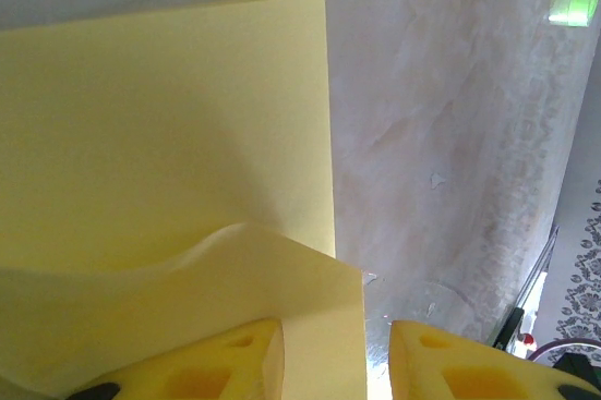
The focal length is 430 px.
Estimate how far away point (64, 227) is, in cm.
5.6
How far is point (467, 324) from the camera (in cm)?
28.3
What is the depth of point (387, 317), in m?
0.162
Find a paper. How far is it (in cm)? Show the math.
Pixel: (151, 131)
Endpoints: (149, 14), (166, 257)
Size in pixels = sqrt((166 - 149)^2 + (257 - 14)^2) = 244 px
Real size: about 3.7 cm
Depth = focal length * real size / size in pixels = 430 * 3.7 / 244 = 6.5 cm
